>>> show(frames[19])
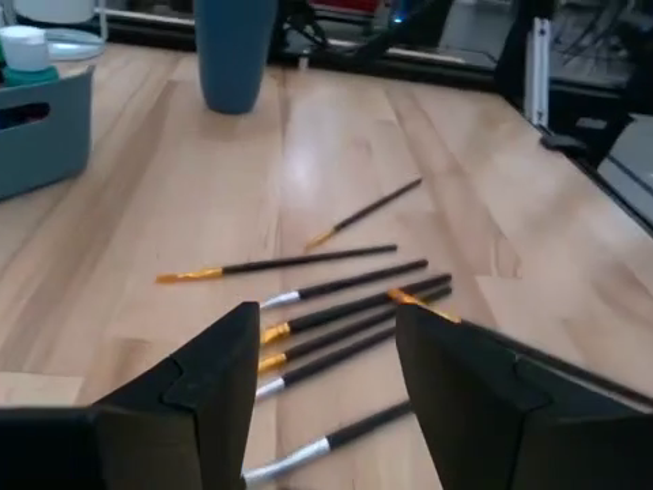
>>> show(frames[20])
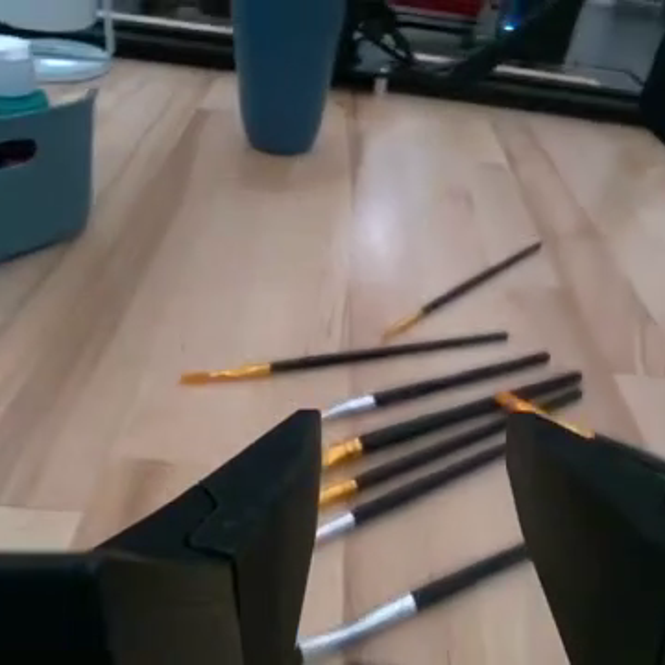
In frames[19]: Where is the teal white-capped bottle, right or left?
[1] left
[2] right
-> 1
